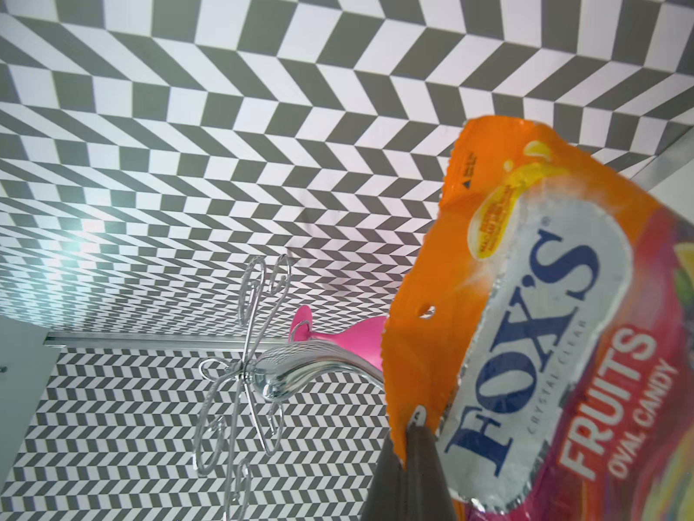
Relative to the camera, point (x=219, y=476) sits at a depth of twenty-seven inches.
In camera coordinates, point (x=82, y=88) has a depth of eight inches.
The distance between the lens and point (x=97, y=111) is eight inches.
